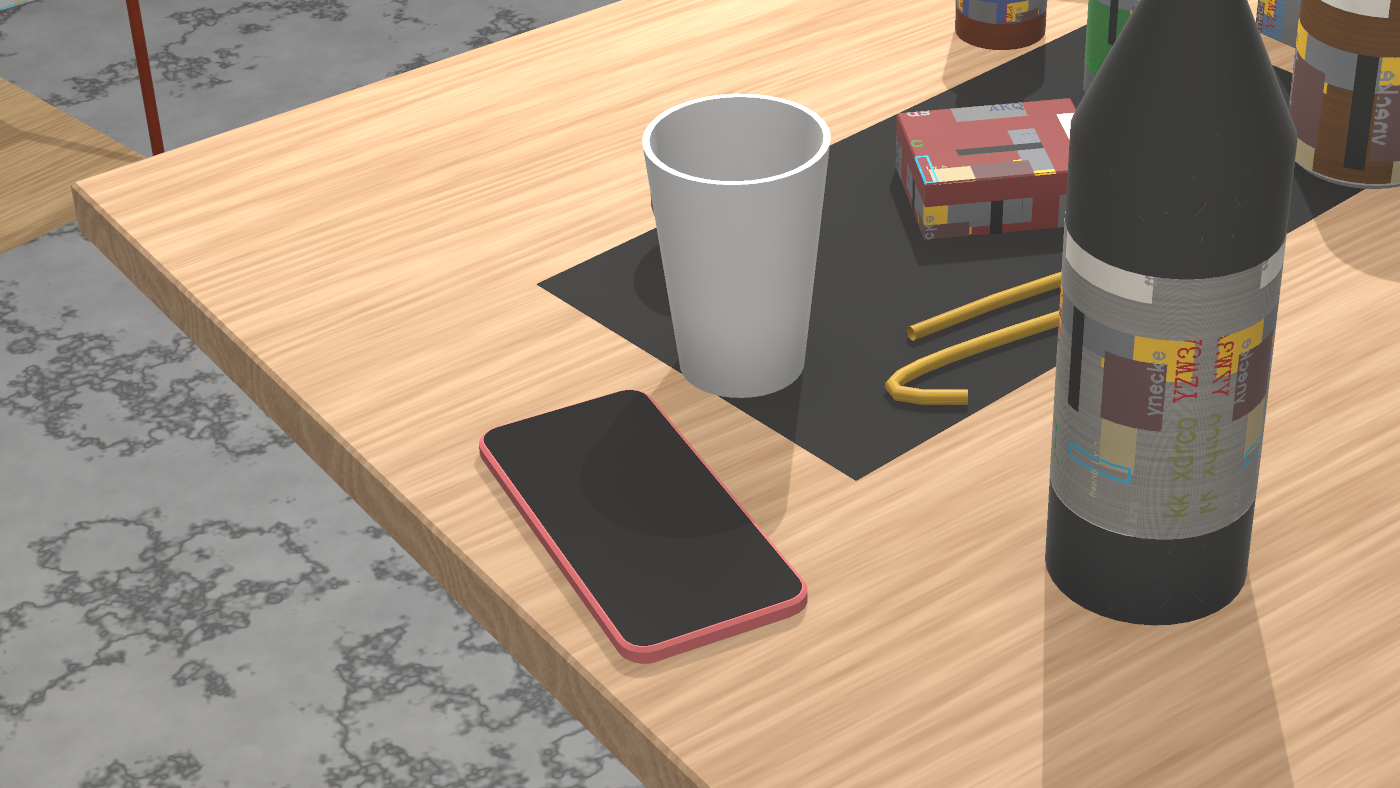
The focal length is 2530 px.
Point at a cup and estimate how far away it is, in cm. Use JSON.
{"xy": [738, 235], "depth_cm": 100.8}
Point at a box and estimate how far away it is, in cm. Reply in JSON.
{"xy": [986, 167], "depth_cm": 115.6}
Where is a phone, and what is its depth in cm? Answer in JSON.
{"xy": [641, 526], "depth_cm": 97.9}
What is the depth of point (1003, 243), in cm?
115.9
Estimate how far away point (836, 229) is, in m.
1.174
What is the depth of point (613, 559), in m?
0.962
